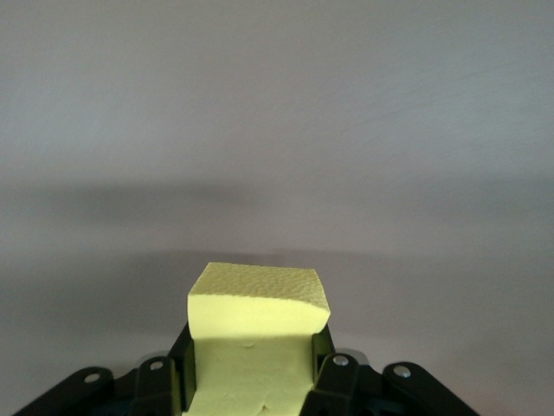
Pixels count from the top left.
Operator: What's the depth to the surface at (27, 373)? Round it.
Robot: 28 centimetres
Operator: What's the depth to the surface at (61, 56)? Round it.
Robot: 24 centimetres
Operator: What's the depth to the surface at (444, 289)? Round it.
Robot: 25 centimetres
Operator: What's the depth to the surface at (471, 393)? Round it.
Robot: 26 centimetres
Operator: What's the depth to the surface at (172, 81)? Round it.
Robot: 24 centimetres
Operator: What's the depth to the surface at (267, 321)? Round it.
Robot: 14 centimetres
